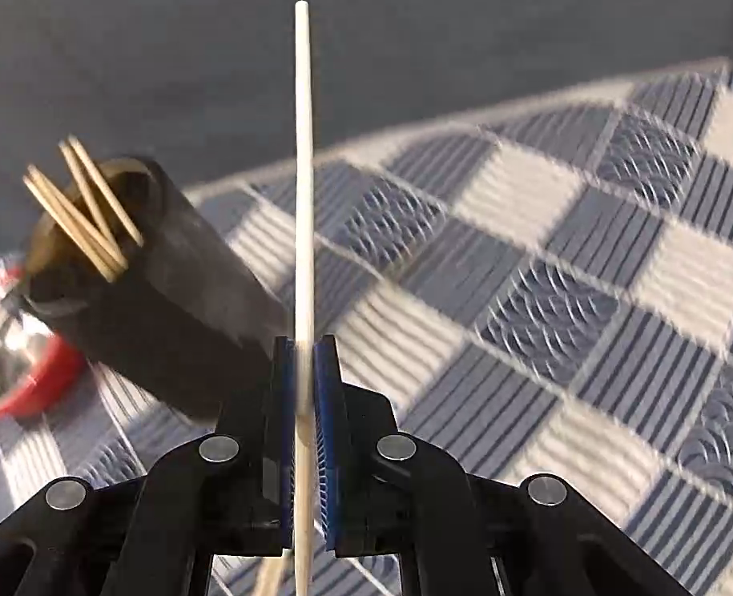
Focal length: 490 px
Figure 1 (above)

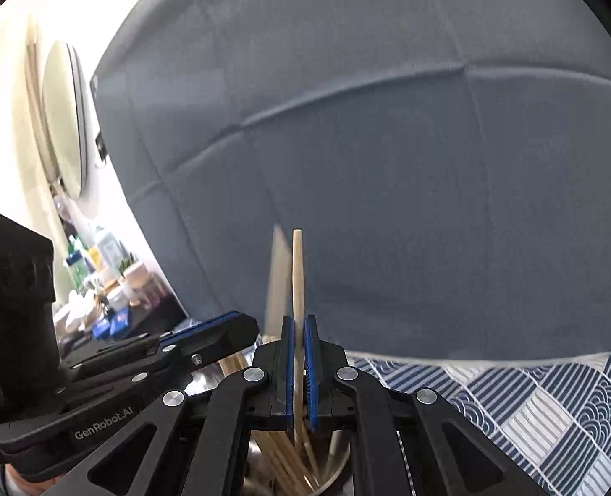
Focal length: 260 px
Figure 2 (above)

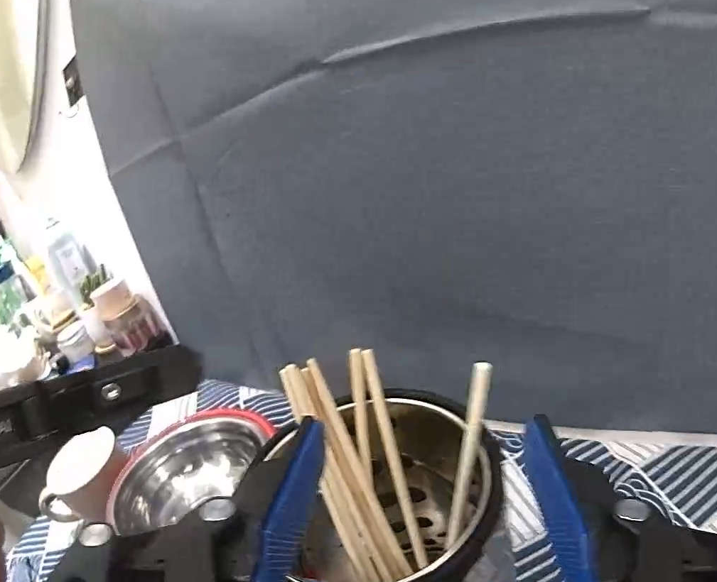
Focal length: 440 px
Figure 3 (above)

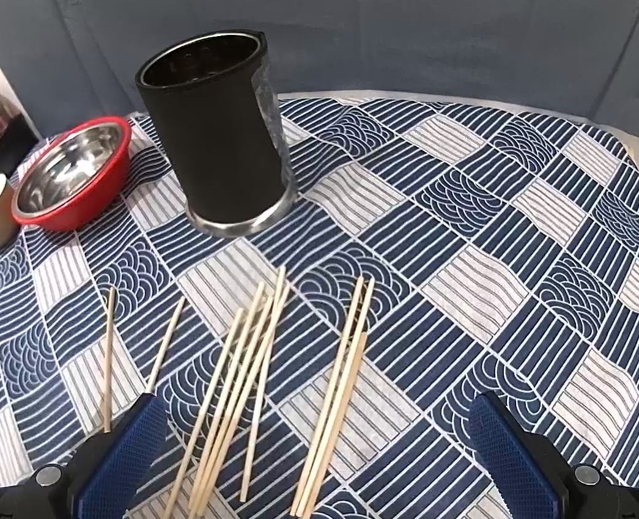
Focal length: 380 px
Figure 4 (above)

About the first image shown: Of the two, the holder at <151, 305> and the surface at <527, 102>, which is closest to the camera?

holder at <151, 305>

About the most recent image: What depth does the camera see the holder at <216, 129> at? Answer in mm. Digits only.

264

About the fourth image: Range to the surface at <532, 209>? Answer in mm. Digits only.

350

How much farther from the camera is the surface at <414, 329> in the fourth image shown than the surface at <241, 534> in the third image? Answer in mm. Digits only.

213

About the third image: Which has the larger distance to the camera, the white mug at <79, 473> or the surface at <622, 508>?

white mug at <79, 473>

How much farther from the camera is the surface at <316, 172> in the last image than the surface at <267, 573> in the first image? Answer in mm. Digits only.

132

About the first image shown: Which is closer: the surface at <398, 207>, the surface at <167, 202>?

surface at <167, 202>

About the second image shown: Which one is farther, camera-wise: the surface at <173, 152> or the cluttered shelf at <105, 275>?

cluttered shelf at <105, 275>

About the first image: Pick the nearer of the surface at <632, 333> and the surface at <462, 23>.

surface at <632, 333>

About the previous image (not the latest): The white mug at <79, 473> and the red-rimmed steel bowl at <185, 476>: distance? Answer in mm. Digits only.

121

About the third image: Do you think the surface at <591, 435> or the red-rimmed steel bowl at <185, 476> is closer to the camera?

surface at <591, 435>

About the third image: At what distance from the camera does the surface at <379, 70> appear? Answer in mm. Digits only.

262

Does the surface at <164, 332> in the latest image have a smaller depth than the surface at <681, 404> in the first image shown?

Nope.

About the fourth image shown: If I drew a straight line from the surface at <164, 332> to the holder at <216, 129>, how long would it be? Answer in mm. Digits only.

174

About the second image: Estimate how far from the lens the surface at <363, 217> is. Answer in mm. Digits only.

232

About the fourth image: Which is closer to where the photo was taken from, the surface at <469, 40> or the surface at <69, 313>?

surface at <69, 313>

